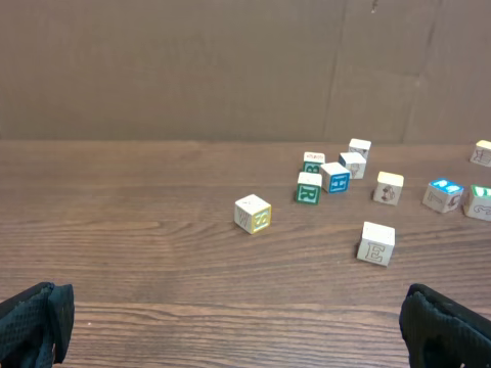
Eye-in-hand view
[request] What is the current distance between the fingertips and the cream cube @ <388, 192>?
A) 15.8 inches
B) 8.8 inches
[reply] A
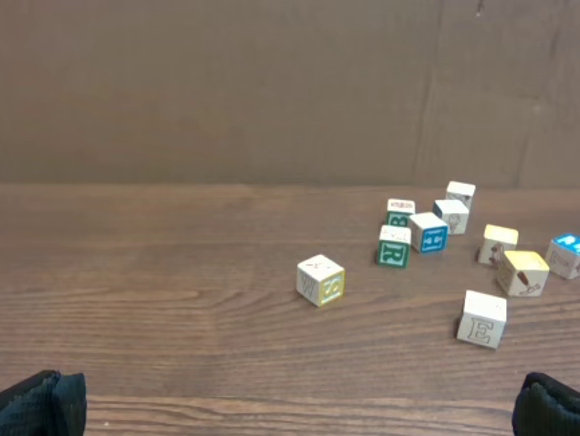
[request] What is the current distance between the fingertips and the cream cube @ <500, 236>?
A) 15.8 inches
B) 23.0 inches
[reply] A
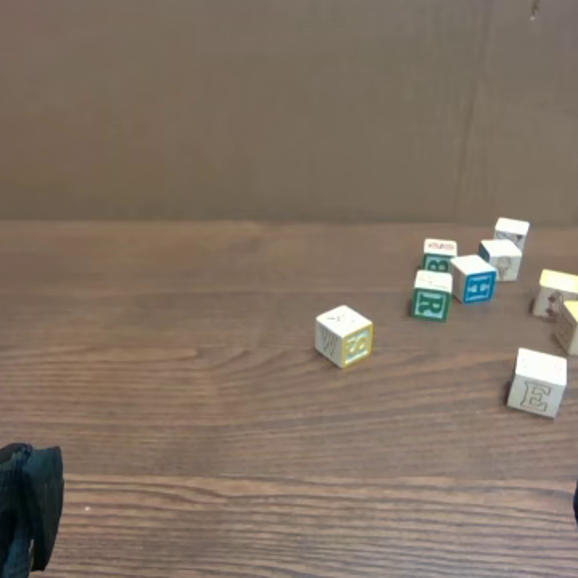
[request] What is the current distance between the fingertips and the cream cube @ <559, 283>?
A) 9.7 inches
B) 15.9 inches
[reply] B
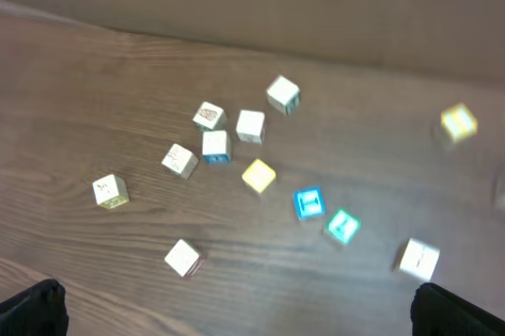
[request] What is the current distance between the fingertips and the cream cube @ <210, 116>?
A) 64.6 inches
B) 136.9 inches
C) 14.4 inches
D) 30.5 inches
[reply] C
